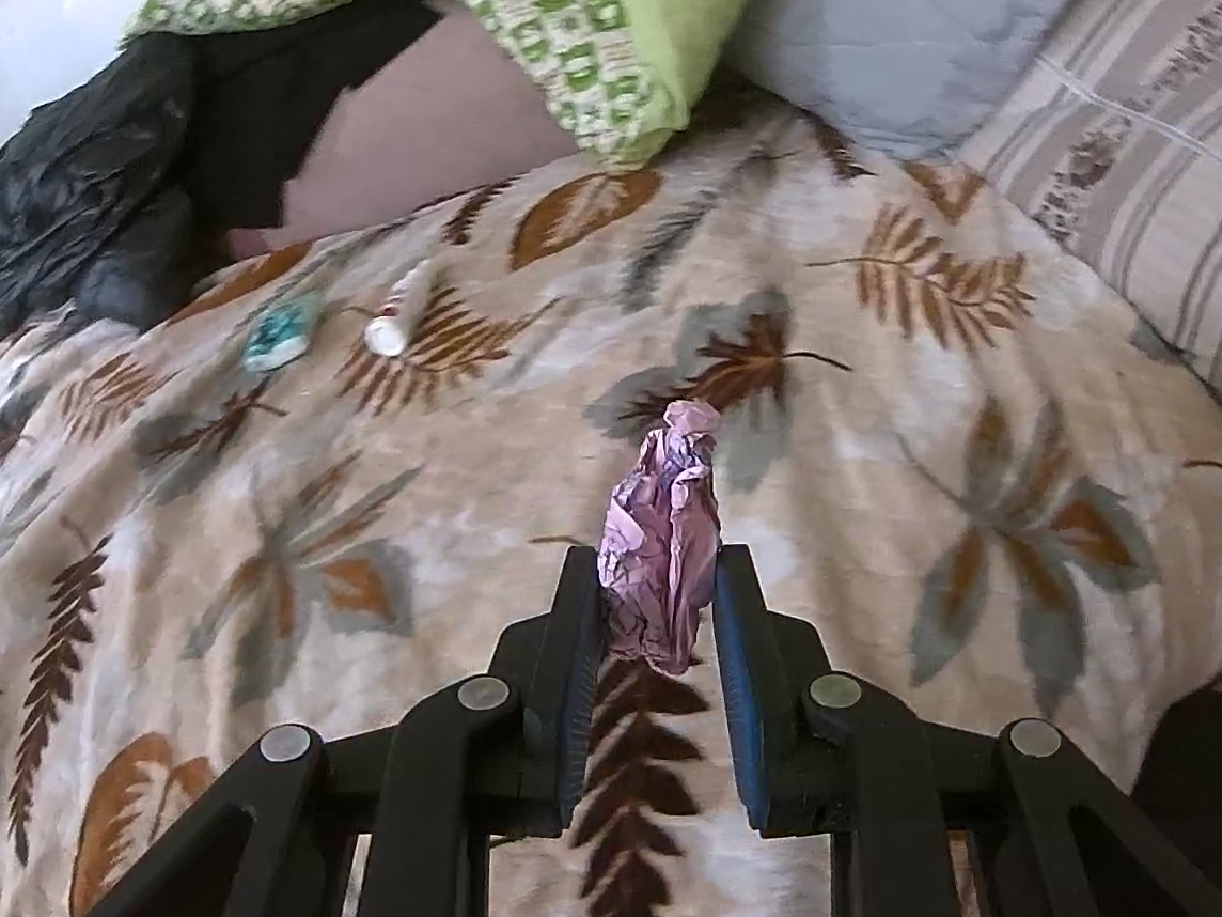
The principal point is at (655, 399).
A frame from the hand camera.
**Along the camera axes (x right, y up, z backward), how far is the small white tube from the camera in each direction? Give signed values in cm.**
(-17.5, 5.1, -42.0)

